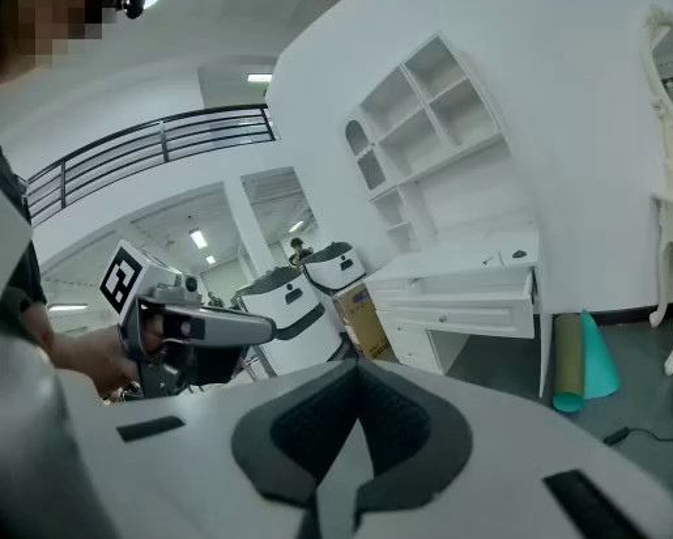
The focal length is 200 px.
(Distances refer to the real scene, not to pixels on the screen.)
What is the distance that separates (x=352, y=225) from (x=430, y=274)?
1.363 meters

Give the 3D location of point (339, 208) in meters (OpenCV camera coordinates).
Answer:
(0.023, -0.685, 2.167)

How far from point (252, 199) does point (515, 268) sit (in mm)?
3660

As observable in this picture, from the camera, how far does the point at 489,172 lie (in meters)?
0.888

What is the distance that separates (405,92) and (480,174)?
75.4cm

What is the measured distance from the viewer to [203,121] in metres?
2.168

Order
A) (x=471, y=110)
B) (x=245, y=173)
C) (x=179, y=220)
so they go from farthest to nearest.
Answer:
(x=179, y=220) > (x=245, y=173) > (x=471, y=110)

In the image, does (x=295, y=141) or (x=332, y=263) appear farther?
(x=295, y=141)

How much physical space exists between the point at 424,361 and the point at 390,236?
3.084ft

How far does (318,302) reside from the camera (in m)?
1.702

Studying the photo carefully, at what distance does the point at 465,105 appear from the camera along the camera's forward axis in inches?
31.33

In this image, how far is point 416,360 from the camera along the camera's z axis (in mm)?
1223

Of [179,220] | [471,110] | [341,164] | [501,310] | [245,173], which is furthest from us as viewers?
[179,220]

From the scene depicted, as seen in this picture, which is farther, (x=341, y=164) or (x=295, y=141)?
(x=295, y=141)

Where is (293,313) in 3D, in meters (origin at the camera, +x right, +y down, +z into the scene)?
(-0.332, 0.335, 1.493)

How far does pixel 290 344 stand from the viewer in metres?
1.433

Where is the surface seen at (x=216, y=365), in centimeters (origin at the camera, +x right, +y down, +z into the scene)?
(-13.6, 10.7, 19.5)

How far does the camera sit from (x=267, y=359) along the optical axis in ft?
5.107

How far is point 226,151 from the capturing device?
2156 millimetres

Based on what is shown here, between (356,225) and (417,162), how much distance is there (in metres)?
0.956

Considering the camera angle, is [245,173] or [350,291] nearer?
[350,291]

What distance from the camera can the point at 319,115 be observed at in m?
1.771

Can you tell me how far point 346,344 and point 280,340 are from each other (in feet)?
2.153
